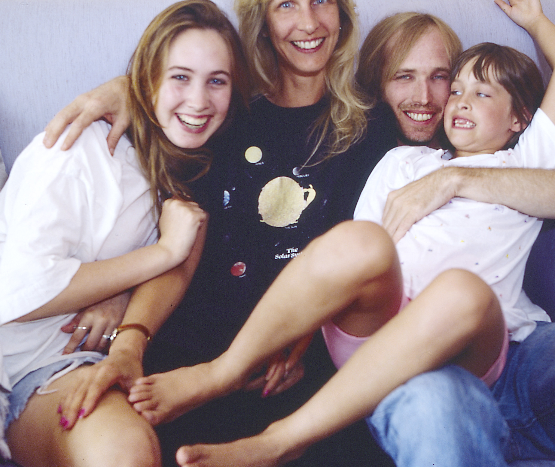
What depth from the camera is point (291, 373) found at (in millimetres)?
979

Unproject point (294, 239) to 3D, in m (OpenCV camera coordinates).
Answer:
(0.04, 0.01, 1.12)

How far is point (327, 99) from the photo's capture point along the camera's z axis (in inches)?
47.4

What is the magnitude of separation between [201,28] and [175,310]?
588mm

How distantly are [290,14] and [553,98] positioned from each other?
611mm

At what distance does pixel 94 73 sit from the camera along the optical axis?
3.97ft

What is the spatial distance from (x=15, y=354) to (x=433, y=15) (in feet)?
3.99

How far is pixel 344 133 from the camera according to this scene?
3.81ft

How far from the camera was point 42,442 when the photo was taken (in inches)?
32.4

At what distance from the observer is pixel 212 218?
113cm

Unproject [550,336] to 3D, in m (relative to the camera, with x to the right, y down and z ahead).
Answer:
(0.48, 0.18, 0.89)

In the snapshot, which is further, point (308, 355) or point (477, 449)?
point (308, 355)

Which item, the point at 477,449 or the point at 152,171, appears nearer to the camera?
the point at 477,449

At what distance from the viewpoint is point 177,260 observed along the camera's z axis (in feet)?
3.38

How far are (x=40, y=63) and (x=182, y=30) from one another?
1.27 ft

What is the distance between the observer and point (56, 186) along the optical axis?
0.92 m

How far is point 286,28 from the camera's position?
3.73ft

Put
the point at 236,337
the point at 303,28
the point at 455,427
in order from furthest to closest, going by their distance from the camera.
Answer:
the point at 303,28, the point at 236,337, the point at 455,427

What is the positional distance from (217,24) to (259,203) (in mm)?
390

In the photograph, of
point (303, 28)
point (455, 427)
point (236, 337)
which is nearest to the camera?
point (455, 427)

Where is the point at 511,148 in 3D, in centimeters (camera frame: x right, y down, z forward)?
(54, -19, 115)

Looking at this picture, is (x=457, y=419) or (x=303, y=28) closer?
(x=457, y=419)

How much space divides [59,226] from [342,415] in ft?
1.87
